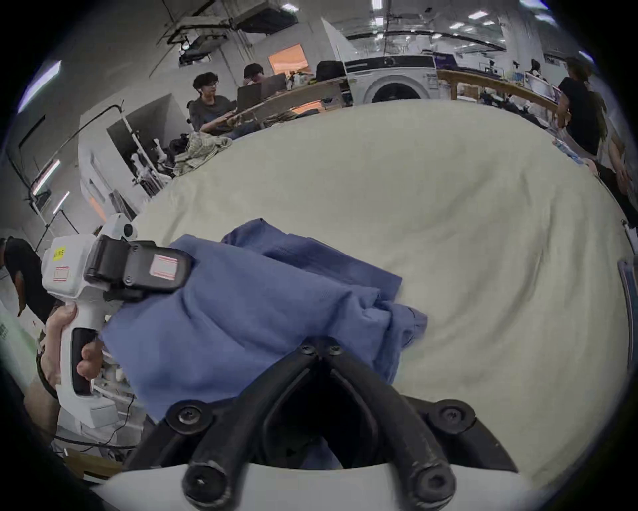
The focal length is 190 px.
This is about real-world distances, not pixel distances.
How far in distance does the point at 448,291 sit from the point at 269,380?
114 mm

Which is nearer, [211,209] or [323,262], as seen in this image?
[323,262]

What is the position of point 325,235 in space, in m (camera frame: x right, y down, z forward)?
(0.006, -0.017, 0.162)

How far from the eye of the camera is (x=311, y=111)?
157.7 centimetres

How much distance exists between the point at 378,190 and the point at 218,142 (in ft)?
3.18

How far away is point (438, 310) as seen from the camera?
0.322ft

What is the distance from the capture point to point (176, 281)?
5.57 inches

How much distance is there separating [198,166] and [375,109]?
0.80m

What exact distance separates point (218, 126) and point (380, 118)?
1544mm

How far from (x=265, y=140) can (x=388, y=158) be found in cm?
50.9

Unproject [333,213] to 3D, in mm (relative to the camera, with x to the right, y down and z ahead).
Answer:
(14, -41, 179)

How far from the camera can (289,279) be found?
12.2 cm

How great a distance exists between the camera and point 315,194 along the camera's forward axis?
210 mm

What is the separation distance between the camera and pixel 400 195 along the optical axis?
0.556 feet

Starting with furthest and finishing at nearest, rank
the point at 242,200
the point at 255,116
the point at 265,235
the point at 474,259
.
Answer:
1. the point at 255,116
2. the point at 242,200
3. the point at 265,235
4. the point at 474,259

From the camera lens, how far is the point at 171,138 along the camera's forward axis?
338.0 cm

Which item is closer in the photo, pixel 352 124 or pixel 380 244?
pixel 380 244

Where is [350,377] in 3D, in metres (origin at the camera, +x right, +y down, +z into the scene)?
(0.013, 0.051, 0.069)

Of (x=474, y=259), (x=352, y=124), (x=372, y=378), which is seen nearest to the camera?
(x=372, y=378)

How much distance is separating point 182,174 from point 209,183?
2.005 feet

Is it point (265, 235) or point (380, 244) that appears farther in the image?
point (265, 235)

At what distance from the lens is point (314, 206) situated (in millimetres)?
195

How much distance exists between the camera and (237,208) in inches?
9.80
